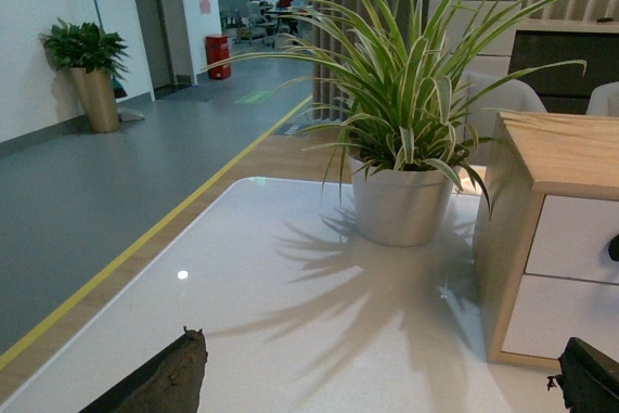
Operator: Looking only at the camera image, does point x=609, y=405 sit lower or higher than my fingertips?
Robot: lower
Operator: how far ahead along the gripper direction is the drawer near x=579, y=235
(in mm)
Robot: 248 millimetres
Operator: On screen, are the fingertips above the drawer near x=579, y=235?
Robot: no
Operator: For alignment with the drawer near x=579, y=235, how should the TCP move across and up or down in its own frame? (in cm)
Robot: right by 20 centimetres; down by 10 centimetres
